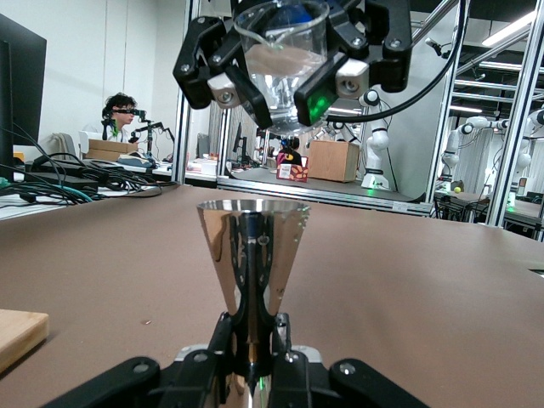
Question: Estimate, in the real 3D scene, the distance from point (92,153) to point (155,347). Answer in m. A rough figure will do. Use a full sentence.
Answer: The real-world distance between point (92,153) and point (155,347) is approximately 2.3 m.

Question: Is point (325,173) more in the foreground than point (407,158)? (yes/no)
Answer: No

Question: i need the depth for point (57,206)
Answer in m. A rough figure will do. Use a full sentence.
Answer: Judging by eye, point (57,206) is 0.7 m from the camera.

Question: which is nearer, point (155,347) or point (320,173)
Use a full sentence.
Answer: In this photo, of point (155,347) and point (320,173), the one closer to the camera is point (155,347).

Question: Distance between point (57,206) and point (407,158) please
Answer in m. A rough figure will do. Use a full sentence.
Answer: Measured point to point, point (57,206) and point (407,158) are 2.1 m apart.

